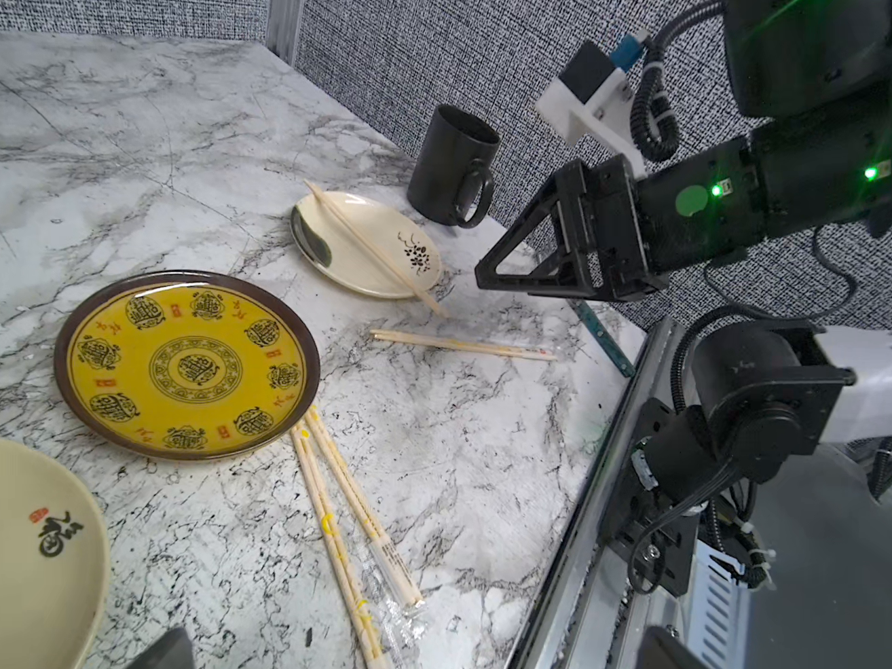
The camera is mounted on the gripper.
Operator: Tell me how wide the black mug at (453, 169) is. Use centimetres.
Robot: 8.7 centimetres
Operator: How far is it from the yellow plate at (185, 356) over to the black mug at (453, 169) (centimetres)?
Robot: 34.8 centimetres
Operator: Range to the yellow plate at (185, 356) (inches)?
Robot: 11.5 inches
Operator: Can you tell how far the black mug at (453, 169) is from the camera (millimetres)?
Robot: 497 millimetres
